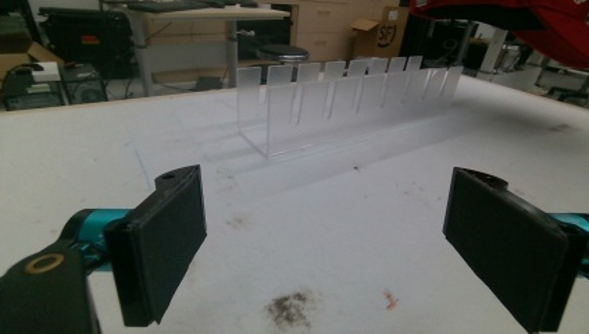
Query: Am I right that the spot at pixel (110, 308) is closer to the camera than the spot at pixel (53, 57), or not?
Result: yep
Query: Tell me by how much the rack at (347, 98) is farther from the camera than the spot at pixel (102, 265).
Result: Around 0.241 m, I think.
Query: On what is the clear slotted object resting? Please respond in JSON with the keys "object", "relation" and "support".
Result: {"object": "clear slotted object", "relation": "on", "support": "white tabletop"}
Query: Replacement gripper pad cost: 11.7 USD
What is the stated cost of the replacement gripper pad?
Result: 11.7 USD
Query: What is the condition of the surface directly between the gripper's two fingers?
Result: White, with dark smudges.
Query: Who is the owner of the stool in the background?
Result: The photo cannot tell.
